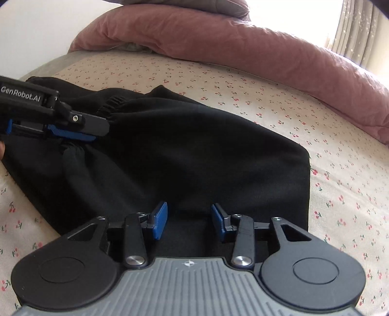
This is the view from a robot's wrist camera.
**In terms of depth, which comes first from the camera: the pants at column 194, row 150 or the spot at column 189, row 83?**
the pants at column 194, row 150

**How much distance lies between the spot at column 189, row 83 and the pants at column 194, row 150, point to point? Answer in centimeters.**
roughly 26.4 centimetres

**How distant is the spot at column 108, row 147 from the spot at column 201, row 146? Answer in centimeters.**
roughly 9.5 centimetres

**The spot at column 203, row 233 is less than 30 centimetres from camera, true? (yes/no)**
yes

